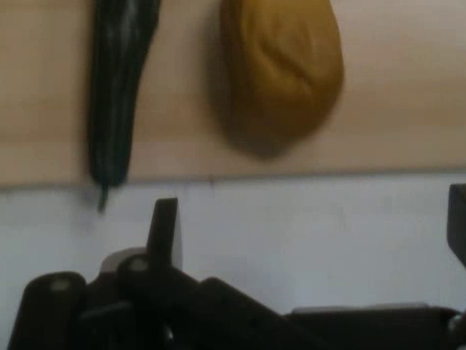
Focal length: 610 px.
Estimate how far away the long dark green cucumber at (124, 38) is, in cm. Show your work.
Real size ~ 3.1 cm
Edge pixels: (91, 37), (150, 40)
Size in pixels = sqrt((150 - 91)**2 + (40 - 37)**2) = 59 px
Depth = focal length * real size / size in pixels = 610 * 3.1 / 59 = 32.1 cm
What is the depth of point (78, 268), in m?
0.32
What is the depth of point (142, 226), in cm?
32.1
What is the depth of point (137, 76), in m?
0.30
